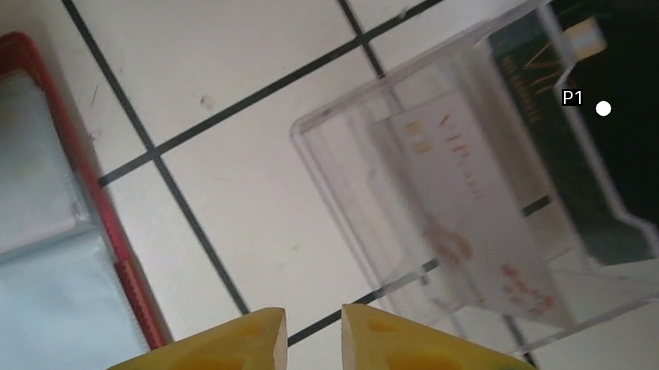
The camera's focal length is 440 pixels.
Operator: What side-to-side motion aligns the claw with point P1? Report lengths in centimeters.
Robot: right 9.2
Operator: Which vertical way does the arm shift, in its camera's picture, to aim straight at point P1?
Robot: up
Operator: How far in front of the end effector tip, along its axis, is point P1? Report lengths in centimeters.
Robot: 6.3
